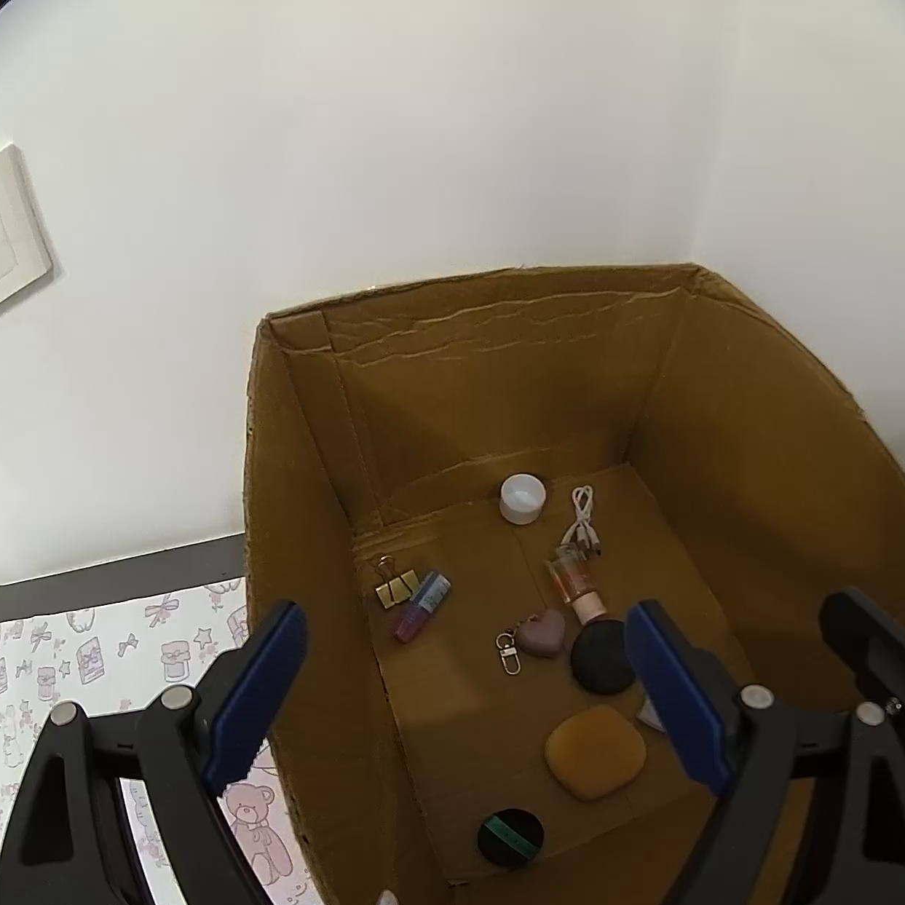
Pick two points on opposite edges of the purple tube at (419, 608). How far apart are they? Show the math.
Physical size: about 5.8 cm
Opposite edges: (397, 640), (443, 576)
Size in pixels = sqrt((443 - 397)^2 + (640 - 576)^2) = 79 px
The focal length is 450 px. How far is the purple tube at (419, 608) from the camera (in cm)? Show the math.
Depth = focal length * physical size / size in pixels = 450 * 5.8 / 79 = 33.0 cm
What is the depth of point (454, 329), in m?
0.244
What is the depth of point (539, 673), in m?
0.296
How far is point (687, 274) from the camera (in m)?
0.246
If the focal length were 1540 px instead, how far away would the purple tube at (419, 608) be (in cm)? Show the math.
Depth = focal length * physical size / size in pixels = 1540 * 5.8 / 79 = 113.1 cm
